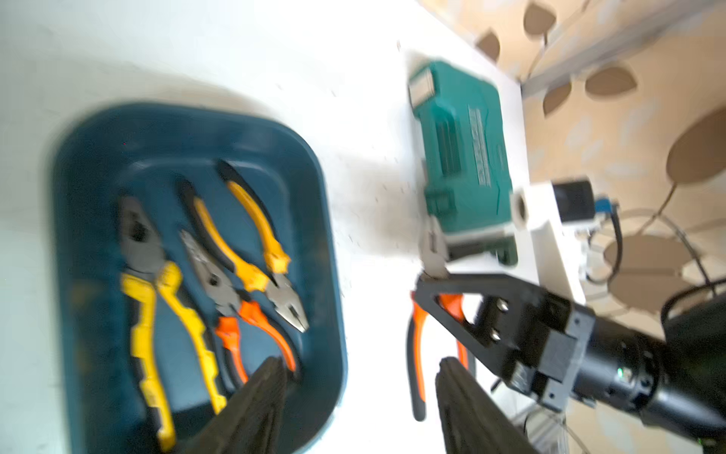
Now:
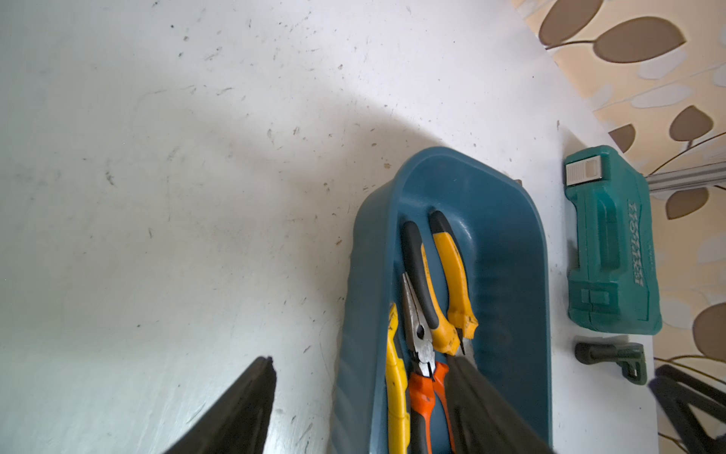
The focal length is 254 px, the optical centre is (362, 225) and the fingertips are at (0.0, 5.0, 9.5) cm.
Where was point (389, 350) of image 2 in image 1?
[170, 303]
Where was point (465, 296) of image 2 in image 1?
[268, 236]
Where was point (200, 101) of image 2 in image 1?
out of view
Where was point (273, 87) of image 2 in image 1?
out of view
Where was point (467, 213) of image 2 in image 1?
[264, 157]
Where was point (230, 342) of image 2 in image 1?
out of view
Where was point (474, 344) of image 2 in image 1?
[292, 276]
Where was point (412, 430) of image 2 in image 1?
[222, 362]
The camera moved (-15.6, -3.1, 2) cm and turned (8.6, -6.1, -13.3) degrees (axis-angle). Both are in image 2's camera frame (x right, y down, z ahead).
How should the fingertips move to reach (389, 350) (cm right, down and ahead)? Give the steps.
In image 1: (170, 303)
Lens distortion: small
Corrected for the turn = (170, 303) rotated by (-8.6, 6.1, 13.3) degrees = (186, 296)
Parallax in x = 186 − 389 = -203 px
Pixels from centre = 186 − 362 = -176 px
Depth = (focal length × move right − pixels from centre × move ahead) / parallax = (254 × (-15.6) − (-176) × 2) / (-203) = (-3962.4 − (-352)) / (-203) = -3610.4 / (-203) = 17.8 cm
Right of the camera ≈ 1.9 cm
Down from the camera ≈ 8.2 cm
From the fingertips = (right, down, depth) − fingertips = (1.9, 8.2, 17.8) − (0.0, 5.0, 9.5) = (1.9, 3.2, 8.3) cm
Would closing now pinch that exact spot? no
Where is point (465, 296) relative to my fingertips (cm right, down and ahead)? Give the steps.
In image 1: (268, 236)
Lens distortion: small
Corrected for the turn = (268, 236) rotated by (-8.6, 6.1, 13.3) degrees = (292, 255)
Parallax in x = 292 − 465 = -173 px
Pixels from centre = 292 − 362 = -70 px
Depth = (focal length × move right − pixels from centre × move ahead) / parallax = (254 × (-15.6) − (-70) × 2) / (-173) = (-3962.4 − (-140)) / (-173) = -3822.4 / (-173) = 22.1 cm
Right of the camera ≈ 9.0 cm
Down from the camera ≈ 5.8 cm
From the fingertips = (right, down, depth) − fingertips = (9.0, 5.8, 22.1) − (0.0, 5.0, 9.5) = (9.0, 0.8, 12.6) cm
Would closing now pinch that exact spot? no
